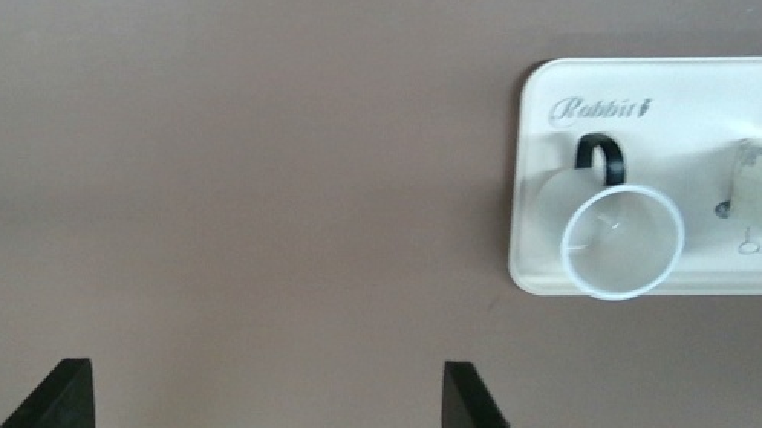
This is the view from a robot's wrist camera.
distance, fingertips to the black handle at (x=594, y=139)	41.6 centimetres.
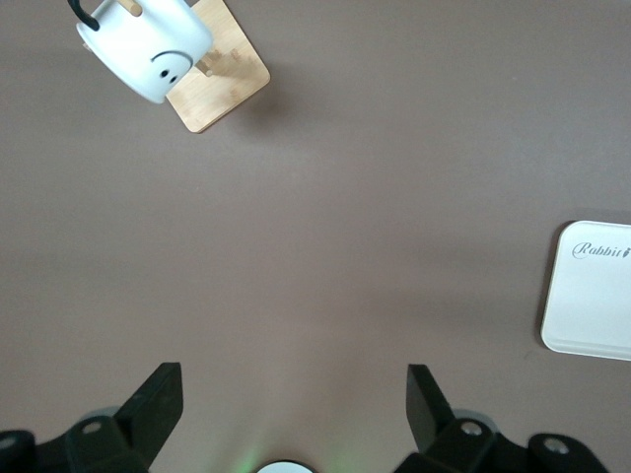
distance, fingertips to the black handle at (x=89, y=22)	33.8 centimetres.
